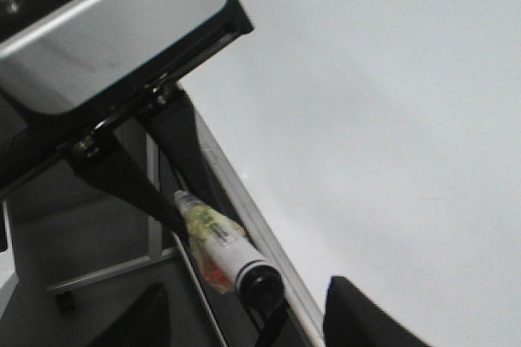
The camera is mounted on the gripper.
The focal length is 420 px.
### I'm trying to figure out the layout here. Is the whiteboard seen at 383,128 on the left or the right of the marker seen at 222,243 in the photo?
right

### is the marker seen at 222,243 down or up from the whiteboard seen at 383,128 in the photo? one word answer
down

### From the camera's point of view, does the marker seen at 222,243 need to move closer or farther to get to the whiteboard seen at 383,128?
farther

